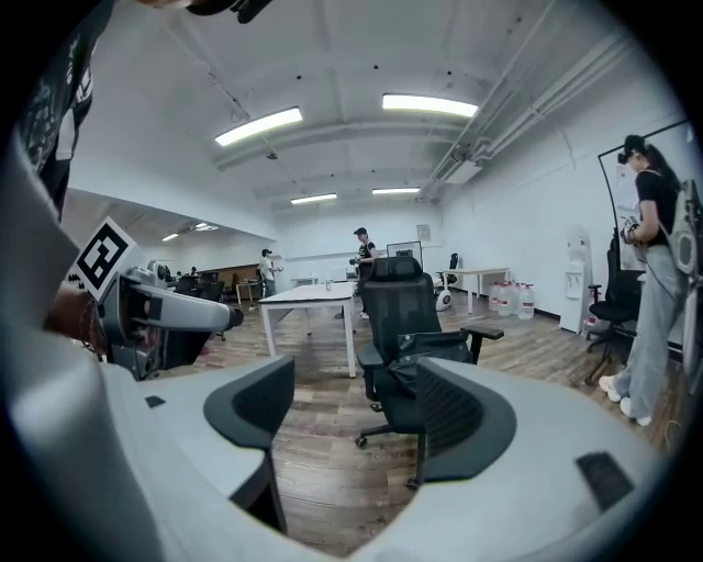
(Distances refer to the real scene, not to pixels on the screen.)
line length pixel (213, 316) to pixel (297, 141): 3.8 meters
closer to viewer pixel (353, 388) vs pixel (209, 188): Pixel (353, 388)
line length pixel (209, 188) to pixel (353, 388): 4.4 meters
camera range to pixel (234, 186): 3.5 meters
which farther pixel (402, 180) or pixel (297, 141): Pixel (402, 180)
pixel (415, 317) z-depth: 1.0 meters
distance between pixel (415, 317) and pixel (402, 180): 4.4 meters
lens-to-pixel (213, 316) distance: 0.1 meters
